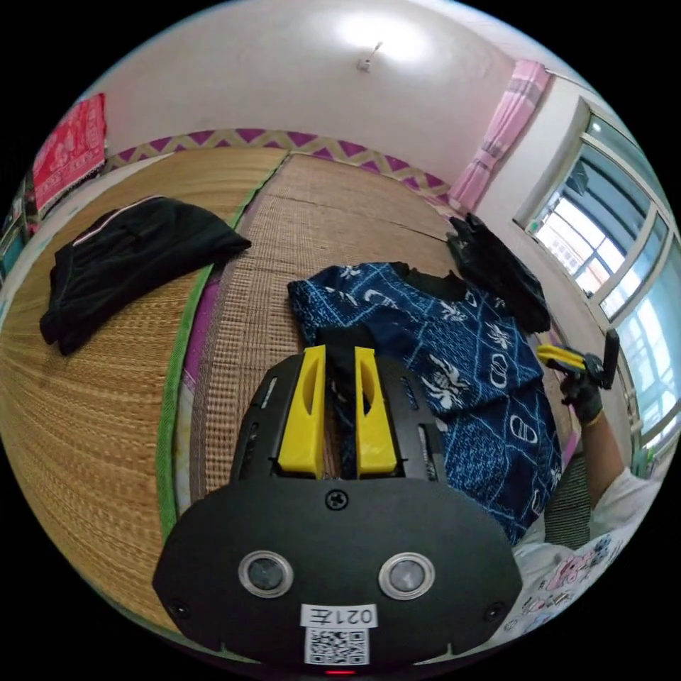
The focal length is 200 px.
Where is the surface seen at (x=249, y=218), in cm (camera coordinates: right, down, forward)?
(-19.3, -26.3, 33.7)

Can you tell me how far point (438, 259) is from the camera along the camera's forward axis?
496mm

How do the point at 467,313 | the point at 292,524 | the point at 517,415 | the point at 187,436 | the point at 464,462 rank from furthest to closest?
the point at 467,313 > the point at 517,415 > the point at 464,462 > the point at 187,436 > the point at 292,524

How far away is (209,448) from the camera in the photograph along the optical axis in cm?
14.0

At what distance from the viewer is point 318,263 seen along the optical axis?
315 mm

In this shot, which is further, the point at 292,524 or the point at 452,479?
the point at 452,479

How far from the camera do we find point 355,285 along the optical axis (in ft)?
0.954

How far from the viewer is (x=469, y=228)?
0.426 metres

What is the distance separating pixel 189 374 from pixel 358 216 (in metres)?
0.546

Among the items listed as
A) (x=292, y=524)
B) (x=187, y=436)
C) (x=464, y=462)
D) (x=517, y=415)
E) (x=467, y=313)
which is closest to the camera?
(x=292, y=524)

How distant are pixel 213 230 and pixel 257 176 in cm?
47.5

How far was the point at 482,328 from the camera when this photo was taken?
34.8cm

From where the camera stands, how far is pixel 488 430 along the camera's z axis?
22.8 cm

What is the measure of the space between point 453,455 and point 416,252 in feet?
1.519

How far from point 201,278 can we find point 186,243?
2.32 inches

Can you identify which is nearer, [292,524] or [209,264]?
[292,524]

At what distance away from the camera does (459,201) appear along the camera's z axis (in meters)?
1.217

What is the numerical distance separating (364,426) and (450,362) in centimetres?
23.8

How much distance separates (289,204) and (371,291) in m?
0.346

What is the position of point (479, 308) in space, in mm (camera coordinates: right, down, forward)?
(317, -87, 398)

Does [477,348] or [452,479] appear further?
[477,348]

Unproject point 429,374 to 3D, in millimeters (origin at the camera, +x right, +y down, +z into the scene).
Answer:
(108, 35, 237)

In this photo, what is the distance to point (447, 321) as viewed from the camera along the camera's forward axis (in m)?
0.317
